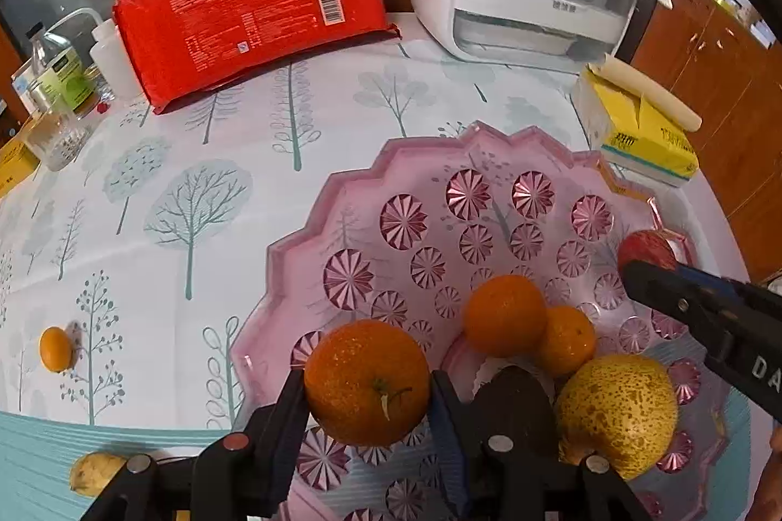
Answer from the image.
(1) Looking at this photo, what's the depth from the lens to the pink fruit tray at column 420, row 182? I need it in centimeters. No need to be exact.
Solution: 17 cm
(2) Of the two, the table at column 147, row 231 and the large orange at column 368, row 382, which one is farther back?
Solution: the table
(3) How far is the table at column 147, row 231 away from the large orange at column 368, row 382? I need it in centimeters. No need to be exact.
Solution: 24 cm
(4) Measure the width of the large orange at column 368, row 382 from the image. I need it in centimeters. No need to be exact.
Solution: 4 cm
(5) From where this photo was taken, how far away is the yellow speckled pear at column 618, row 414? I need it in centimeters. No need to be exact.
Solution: 10 cm
